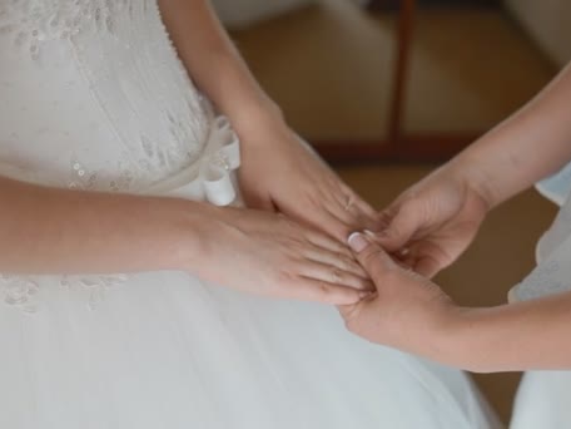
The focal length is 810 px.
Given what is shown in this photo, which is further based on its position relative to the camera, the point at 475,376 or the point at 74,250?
the point at 475,376

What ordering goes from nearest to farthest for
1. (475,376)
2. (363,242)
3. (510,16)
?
1. (363,242)
2. (475,376)
3. (510,16)

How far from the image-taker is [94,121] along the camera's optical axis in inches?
32.7

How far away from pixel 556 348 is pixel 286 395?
11.1 inches

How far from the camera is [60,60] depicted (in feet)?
2.63

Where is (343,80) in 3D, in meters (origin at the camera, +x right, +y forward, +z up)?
(0.17, 2.33, 0.38)

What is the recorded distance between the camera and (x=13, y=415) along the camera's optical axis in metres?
0.77

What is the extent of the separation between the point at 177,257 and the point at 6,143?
201 millimetres

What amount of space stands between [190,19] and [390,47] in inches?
52.1

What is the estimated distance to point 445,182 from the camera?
3.32ft

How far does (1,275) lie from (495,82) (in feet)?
6.00

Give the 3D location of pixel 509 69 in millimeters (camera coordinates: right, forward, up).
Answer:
(650, 2326, 421)

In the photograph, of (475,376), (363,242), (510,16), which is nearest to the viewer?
(363,242)

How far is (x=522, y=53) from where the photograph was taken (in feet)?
7.63

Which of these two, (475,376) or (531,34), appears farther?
(531,34)

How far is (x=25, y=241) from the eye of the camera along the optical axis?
2.35ft

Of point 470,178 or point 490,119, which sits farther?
point 490,119

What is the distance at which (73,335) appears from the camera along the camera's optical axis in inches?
31.6

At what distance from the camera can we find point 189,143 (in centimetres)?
91

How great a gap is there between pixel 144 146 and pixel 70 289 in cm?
17

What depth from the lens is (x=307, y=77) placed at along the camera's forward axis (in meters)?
2.33

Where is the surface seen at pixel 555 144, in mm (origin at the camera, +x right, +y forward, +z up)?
(333, 984, 86)

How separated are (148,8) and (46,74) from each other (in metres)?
0.15
